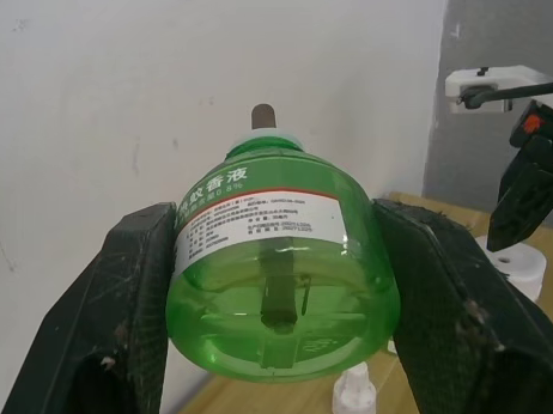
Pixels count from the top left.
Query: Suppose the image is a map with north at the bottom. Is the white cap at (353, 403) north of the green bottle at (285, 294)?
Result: yes
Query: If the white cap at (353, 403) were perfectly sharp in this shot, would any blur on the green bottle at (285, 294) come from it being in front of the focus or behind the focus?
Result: in front of the focus
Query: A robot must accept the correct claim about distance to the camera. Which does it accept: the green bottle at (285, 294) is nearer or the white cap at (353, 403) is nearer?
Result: the green bottle is nearer
